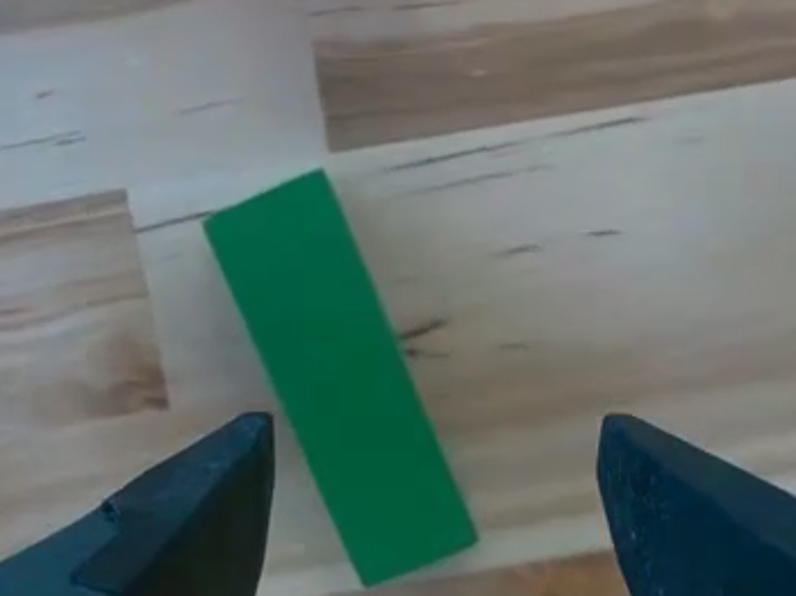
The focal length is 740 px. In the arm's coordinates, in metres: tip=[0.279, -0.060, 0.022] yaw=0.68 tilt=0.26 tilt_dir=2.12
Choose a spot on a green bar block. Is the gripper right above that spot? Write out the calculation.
Green bar block: at (342, 381)
Going straight down, the gripper lands at: (434, 413)
Gap right in the picture ≈ -0.017 m
Gap up in the picture ≈ 0.006 m
Picture right, in the arm's axes = (cos(yaw), sin(yaw)) = (cos(0.68), sin(0.68)) = (0.778, 0.629)
Picture up, in the arm's axes = (-sin(yaw), cos(yaw)) = (-0.629, 0.778)
Move = gap right * picture right + gap up * picture up = -0.017 * (0.778, 0.629) + 0.006 * (-0.629, 0.778) = (-0.017, -0.006) m
Goal = tip + move = (0.279, -0.060) + (-0.017, -0.006) = (0.262, -0.066) m
Length of the move = sqrt((-0.017)^2 + (-0.006)^2) = 0.018 m
Lined up (within 0.02 m)? 0.018 < 0.02, so yes
